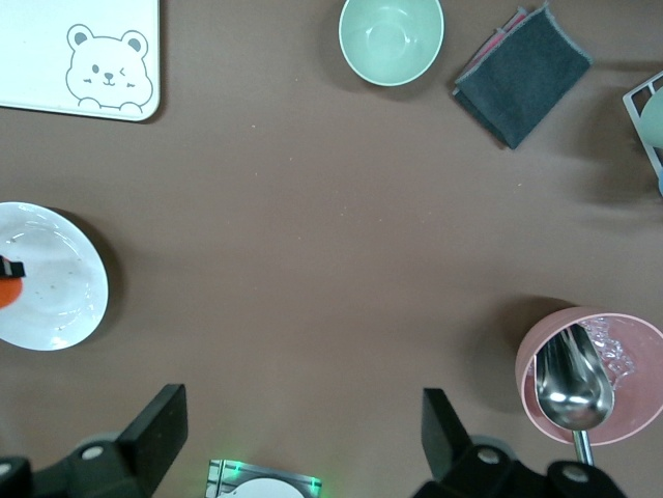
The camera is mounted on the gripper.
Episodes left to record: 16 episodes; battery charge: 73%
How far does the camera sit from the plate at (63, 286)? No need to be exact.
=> Approx. 60 cm.
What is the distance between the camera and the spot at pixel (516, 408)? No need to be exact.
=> Approx. 64 cm.
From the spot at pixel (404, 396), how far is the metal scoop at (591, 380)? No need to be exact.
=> Approx. 26 cm.
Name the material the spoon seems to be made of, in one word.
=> Metal
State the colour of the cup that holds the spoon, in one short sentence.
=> The cup is pink.
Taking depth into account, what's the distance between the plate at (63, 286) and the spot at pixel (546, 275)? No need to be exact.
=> Approx. 72 cm.
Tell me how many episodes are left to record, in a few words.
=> 16 episodes left
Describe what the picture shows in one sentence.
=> A brown tabletop seen from above holds a bowl, a plate, folded cloths, a cup with a spoon in it and a board with a bear drawing, with black gripper fingers at the bottom edge.
